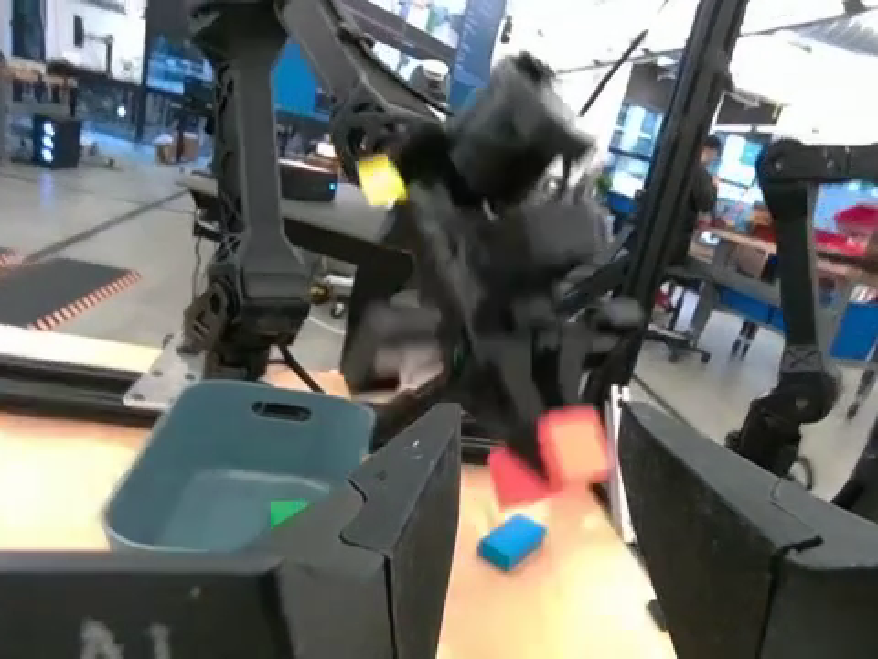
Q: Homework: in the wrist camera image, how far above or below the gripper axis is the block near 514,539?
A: down by 26.0 centimeters
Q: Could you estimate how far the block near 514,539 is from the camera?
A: 47.5 centimeters
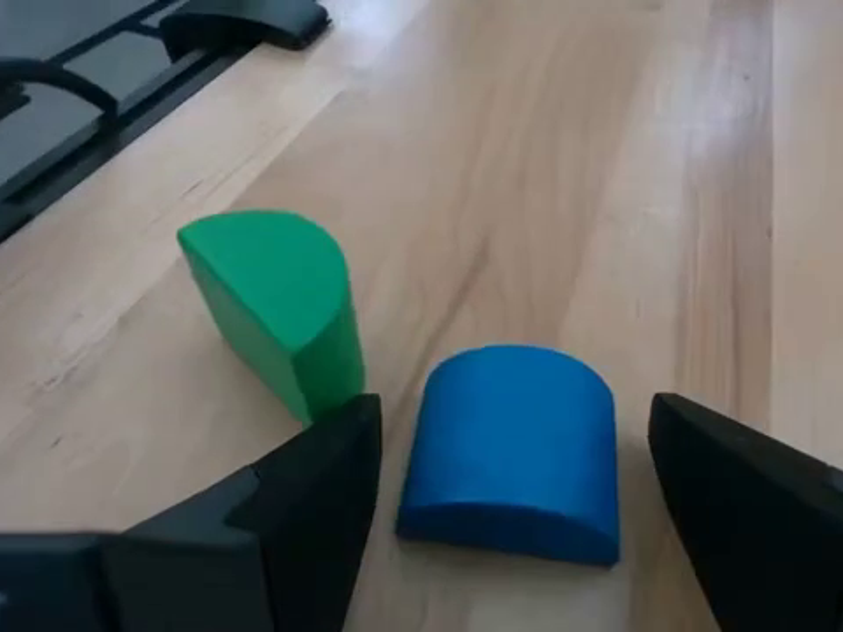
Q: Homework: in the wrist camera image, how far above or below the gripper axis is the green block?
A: up by 3.0 centimeters
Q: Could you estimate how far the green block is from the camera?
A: 9.9 centimeters
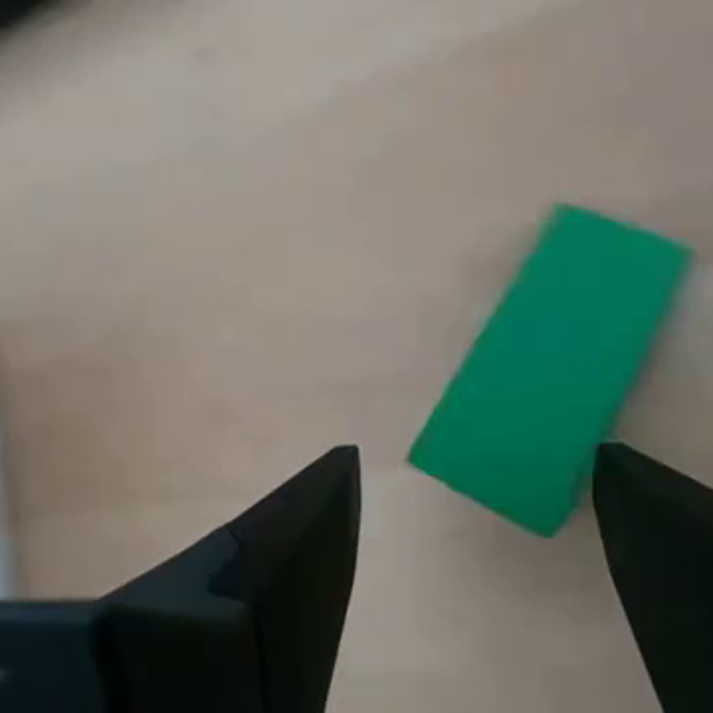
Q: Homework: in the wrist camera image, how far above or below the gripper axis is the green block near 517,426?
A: up by 0.2 centimeters
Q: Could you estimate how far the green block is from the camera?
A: 12.0 centimeters
